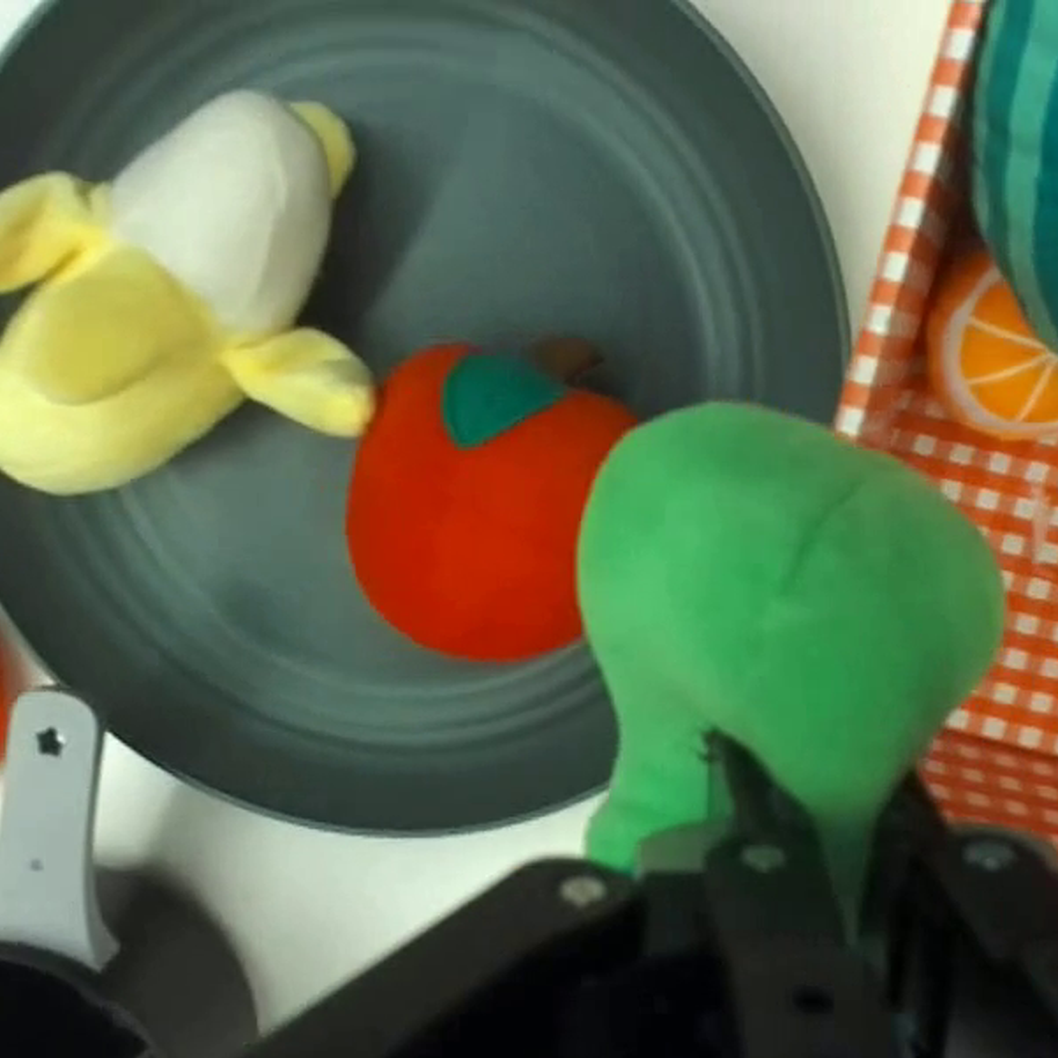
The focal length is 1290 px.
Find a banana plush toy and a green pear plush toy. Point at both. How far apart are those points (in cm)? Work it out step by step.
Banana plush toy: at (166, 257), depth ≈ 31.2 cm
Green pear plush toy: at (791, 592), depth ≈ 15.2 cm
Gap across the image ≈ 15.0 cm
Depth gap = 31.2 - 15.2 = 16.0 cm
Distance = √(gap across the image² + depth gap²) = √(15.0² + 16.0²) = 21.9 cm
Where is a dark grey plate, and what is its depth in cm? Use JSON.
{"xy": [580, 199], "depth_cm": 35.7}
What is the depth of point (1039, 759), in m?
0.384
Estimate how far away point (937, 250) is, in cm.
30.7
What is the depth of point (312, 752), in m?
0.396
